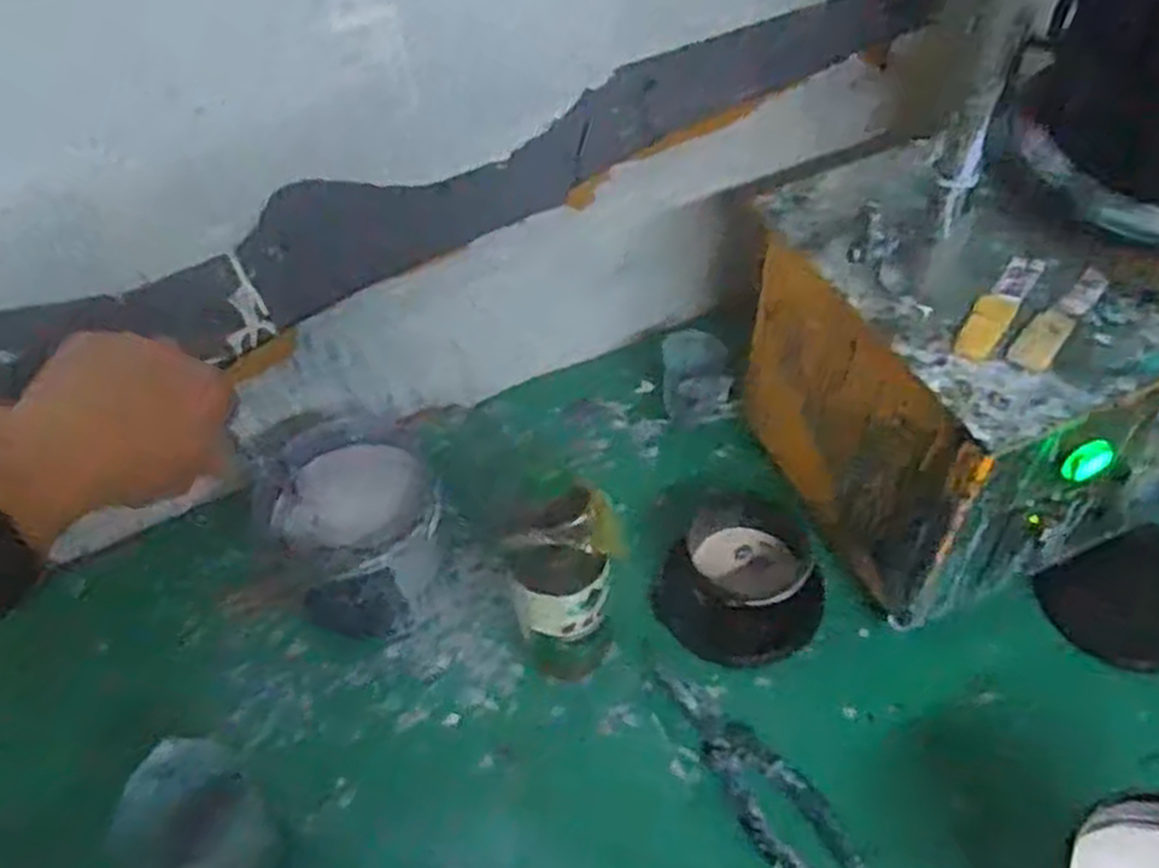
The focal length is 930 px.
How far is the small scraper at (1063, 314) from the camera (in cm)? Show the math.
Edge pixels: (1095, 269), (1021, 368)
Physical span ~ 7.2 cm
Span in the image = sqrt((1095 - 1021)**2 + (368 - 269)**2) = 124 px
Distance = focal length * physical span / span in the image = 930 * 7.2 / 124 = 54.0 cm
